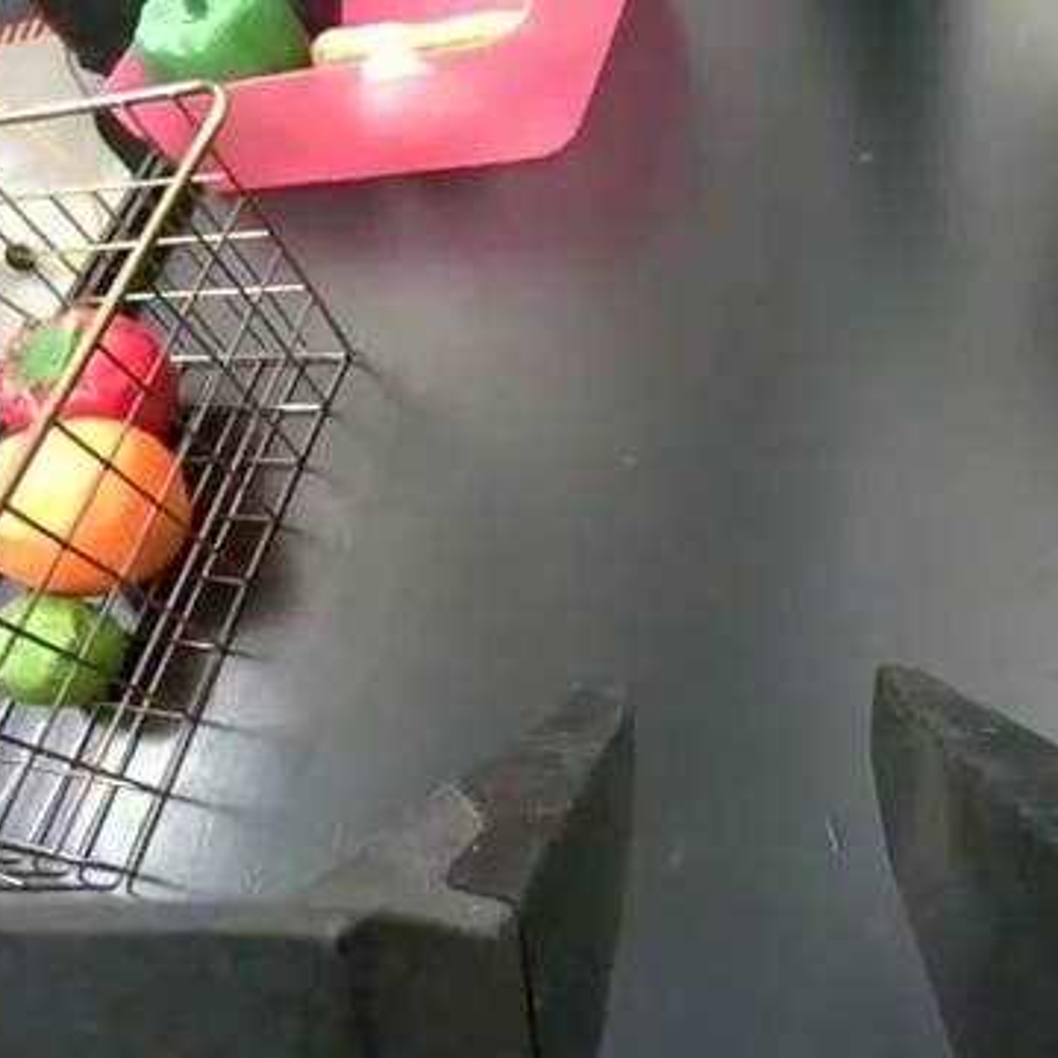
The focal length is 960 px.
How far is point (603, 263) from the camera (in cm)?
40.6
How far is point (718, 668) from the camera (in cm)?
30.2
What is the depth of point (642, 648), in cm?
31.4
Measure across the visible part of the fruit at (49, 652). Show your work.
Physical size ≈ 3.9 cm
Opposite edges: (37, 701), (63, 599)
Size in pixels = √((63 - 37)² + (701 - 599)²) = 105 px
